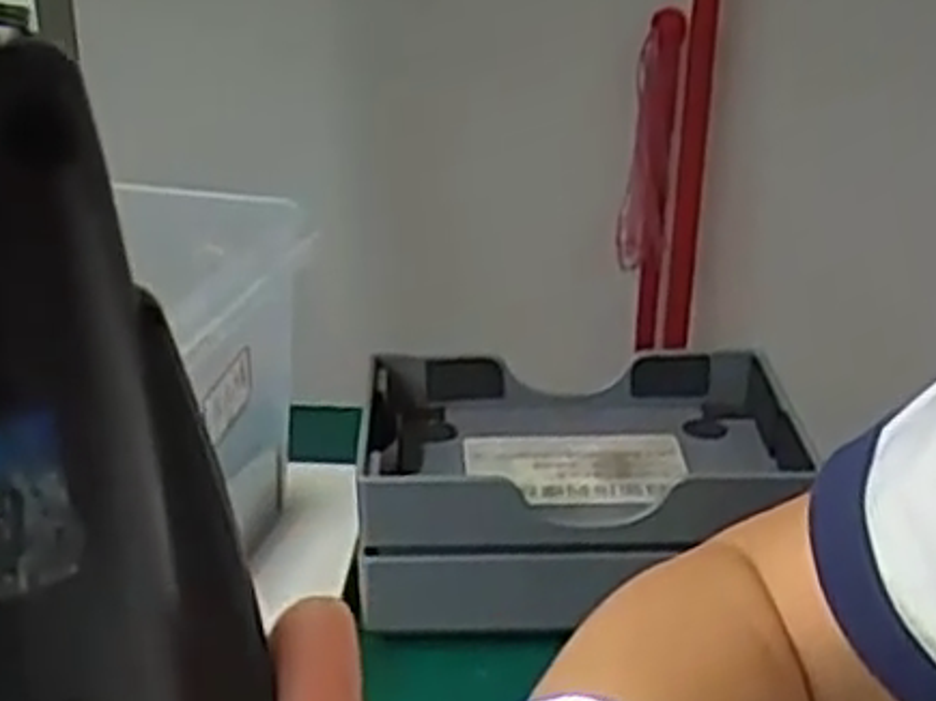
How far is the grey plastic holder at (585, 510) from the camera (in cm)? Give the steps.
Endpoints: (356, 481), (814, 475)
Physical size: about 16.5 cm
Size in the image = sqrt((814 - 356)^2 + (481 - 475)^2) = 458 px
Focal length: about 1360 px
Distance from the camera = focal length * physical size / size in the image = 1360 * 16.5 / 458 = 49.0 cm
